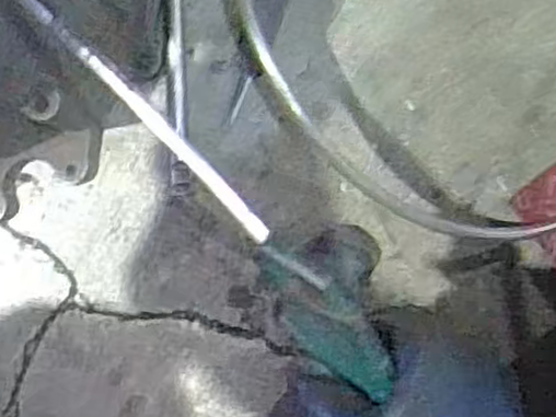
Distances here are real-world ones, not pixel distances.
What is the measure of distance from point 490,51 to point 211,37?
0.724ft

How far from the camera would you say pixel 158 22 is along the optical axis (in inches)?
23.53

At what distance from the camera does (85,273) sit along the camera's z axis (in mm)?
614

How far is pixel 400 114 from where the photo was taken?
1.968 ft

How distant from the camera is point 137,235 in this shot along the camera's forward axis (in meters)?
0.614

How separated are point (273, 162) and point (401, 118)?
0.349 feet

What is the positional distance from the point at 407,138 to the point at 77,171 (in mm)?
260

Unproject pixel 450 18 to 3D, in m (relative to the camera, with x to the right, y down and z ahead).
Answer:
(0.136, -0.151, 0.599)

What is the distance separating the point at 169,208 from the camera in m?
0.611

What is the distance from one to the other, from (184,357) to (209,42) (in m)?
0.248

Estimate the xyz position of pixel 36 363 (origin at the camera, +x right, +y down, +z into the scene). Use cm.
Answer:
(-19.0, 12.2, 61.6)

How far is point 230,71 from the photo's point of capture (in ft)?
1.980

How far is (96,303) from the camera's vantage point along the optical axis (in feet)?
2.009

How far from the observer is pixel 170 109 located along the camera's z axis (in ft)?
1.968

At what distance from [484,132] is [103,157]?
0.987 ft

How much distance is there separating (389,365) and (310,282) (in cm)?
5.5

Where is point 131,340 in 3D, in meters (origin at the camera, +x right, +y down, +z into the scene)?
(-0.114, 0.103, 0.609)

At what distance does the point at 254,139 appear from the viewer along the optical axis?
23.76 inches
